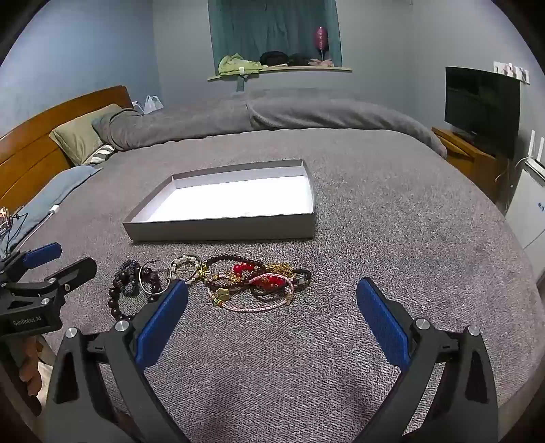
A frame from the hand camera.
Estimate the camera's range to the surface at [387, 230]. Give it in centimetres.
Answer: 24.5 centimetres
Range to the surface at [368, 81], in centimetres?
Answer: 176.6 centimetres
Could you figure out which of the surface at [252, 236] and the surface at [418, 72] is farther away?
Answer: the surface at [418, 72]
